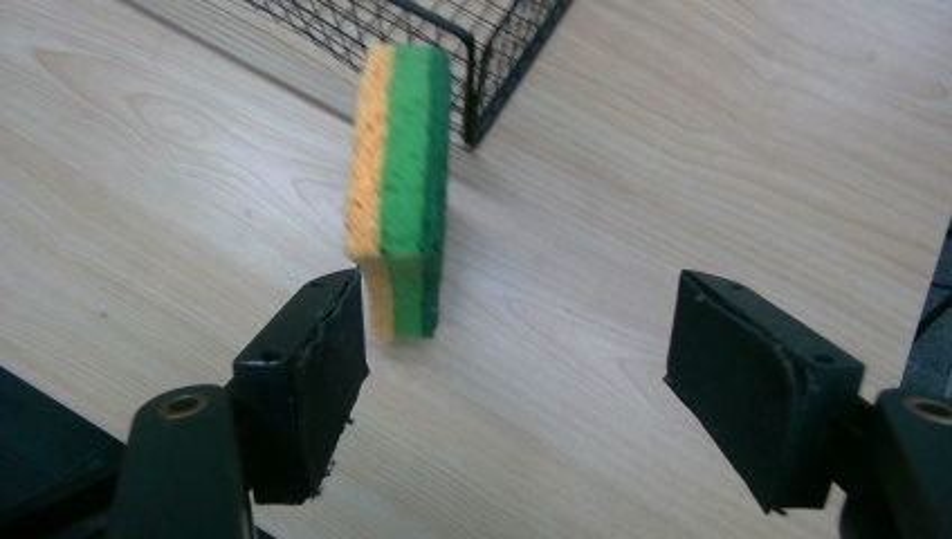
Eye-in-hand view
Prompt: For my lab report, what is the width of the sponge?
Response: 2.6 cm

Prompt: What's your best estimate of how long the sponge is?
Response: 10.3 cm

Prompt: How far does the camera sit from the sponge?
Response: 13.4 cm

